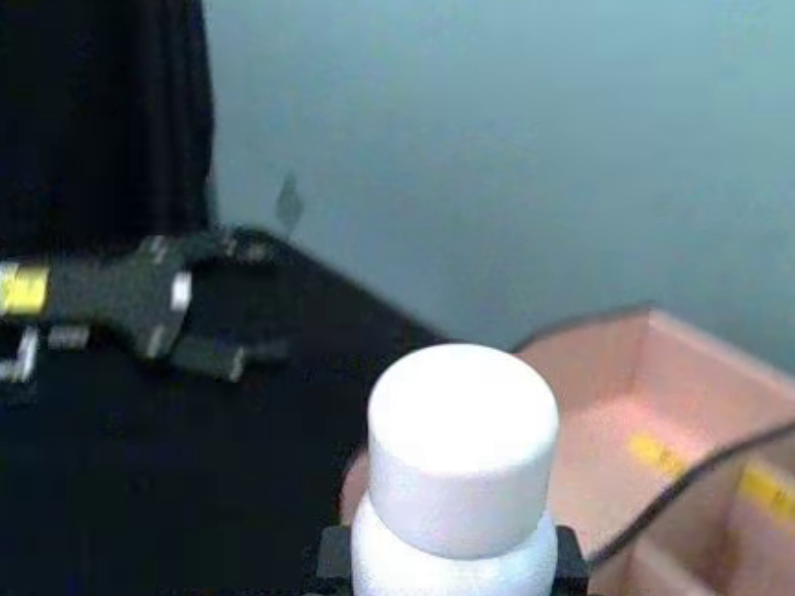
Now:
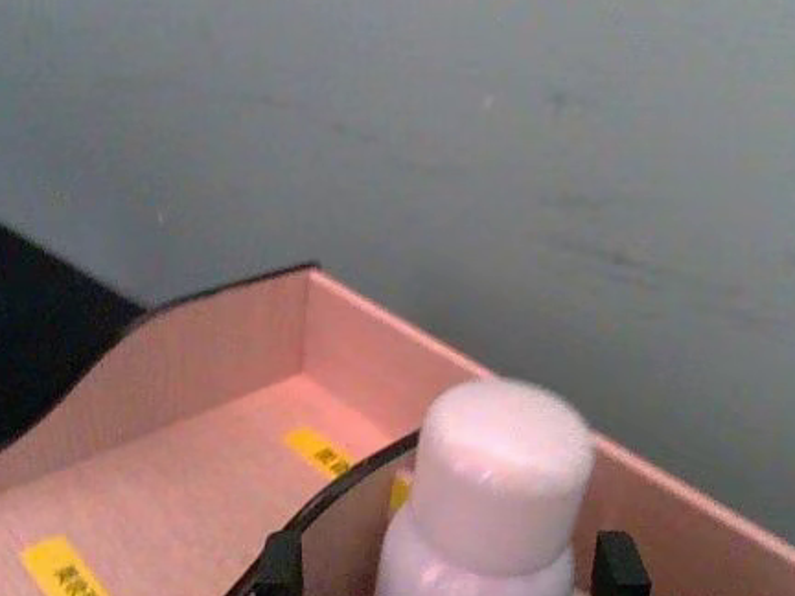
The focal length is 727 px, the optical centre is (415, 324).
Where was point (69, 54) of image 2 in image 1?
[424, 139]
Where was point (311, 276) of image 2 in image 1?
[651, 313]
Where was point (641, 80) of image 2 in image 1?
out of view
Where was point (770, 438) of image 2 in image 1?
out of view
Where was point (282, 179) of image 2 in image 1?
[605, 239]
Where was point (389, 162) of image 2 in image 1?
[708, 226]
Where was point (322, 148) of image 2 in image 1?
[646, 214]
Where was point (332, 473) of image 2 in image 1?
[670, 468]
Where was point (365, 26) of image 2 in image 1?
[696, 118]
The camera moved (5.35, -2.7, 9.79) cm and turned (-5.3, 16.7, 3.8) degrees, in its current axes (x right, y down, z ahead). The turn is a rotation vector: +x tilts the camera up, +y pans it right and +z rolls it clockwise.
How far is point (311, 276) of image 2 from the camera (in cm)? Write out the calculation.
In image 1: (651, 313)
Lens distortion: small
Corrected for the turn = (651, 313) rotated by (5.3, -16.7, -3.8) degrees = (429, 239)
Parallax in x = 429 - 311 = 118 px
Pixels from centre = 429 - 415 = 14 px
Depth = (focal length * move right - pixels from centre * move ahead) / parallax = (727 * 5.35 - 14 * 9.79) / 118 = (3889.45 - 137.06) / 118 = 3752.39 / 118 = 31.8 cm
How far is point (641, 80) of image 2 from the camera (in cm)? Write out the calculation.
In image 1: out of view, so can't triangulate
Depth by eye: about 27.9 cm
